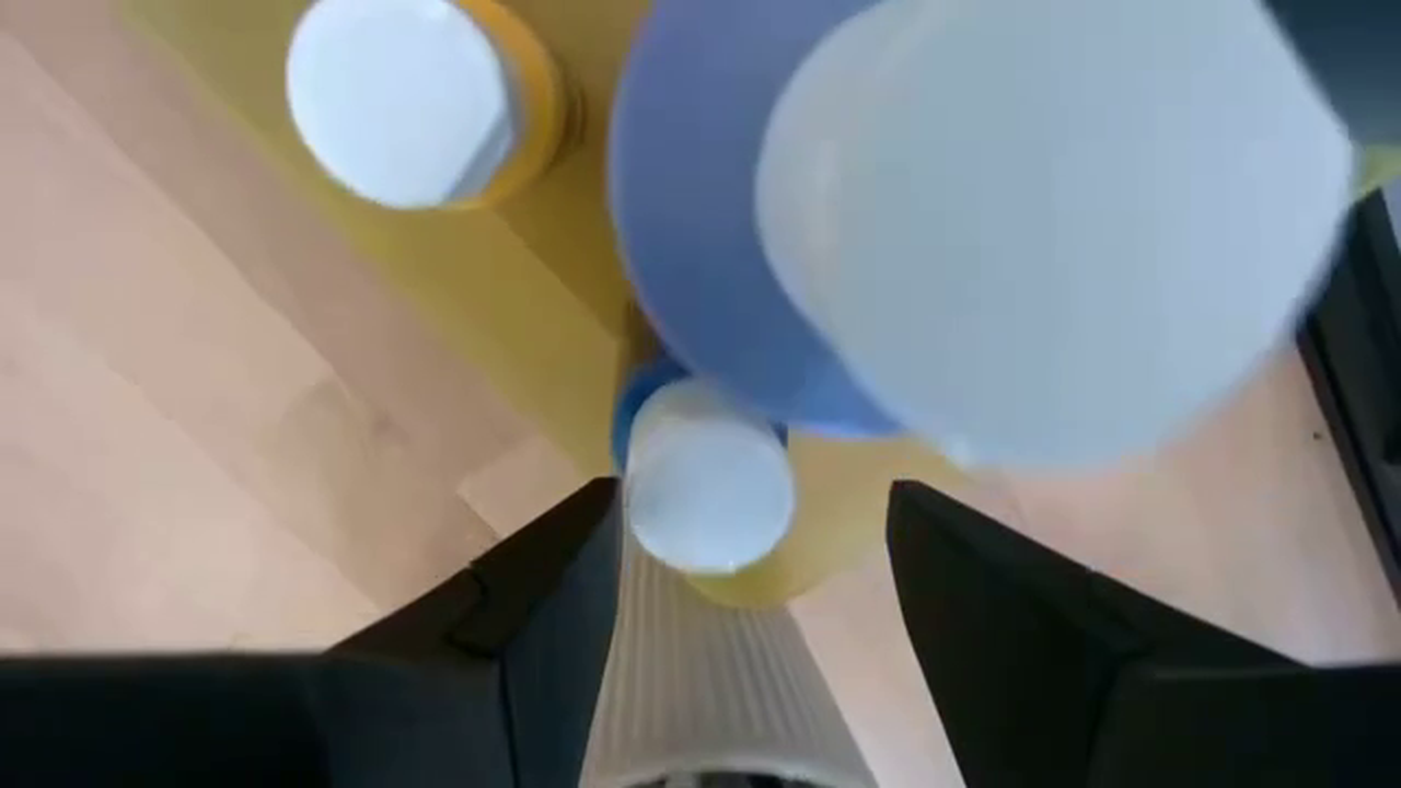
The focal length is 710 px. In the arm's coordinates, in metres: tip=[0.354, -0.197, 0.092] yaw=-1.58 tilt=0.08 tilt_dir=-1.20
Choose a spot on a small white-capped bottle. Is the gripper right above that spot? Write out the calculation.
Small white-capped bottle: pixel (705, 493)
Spot straight below the gripper: (762, 499)
Offset right in the picture ≈ -0.009 m
Offset up in the picture ≈ 0.001 m
Picture right, in the arm's axes = (cos(yaw), sin(yaw)) = (cos(-1.58), sin(-1.58)) = (-0.009, -1.000)
Picture up, in the arm's axes = (-sin(yaw), cos(yaw)) = (1.000, -0.009)
Move = offset right · picture right + offset up · picture up = -0.009 · (-0.009, -1.000) + 0.001 · (1.000, -0.009) = (0.001, 0.009) m
Target = tip + move = (0.354, -0.197) + (0.001, 0.009) = (0.355, -0.188) m
Length of the move = √(0.001² + 0.009²) = 0.009 m
Lined up (within 0.02 m)? 0.009 < 0.02, so yes
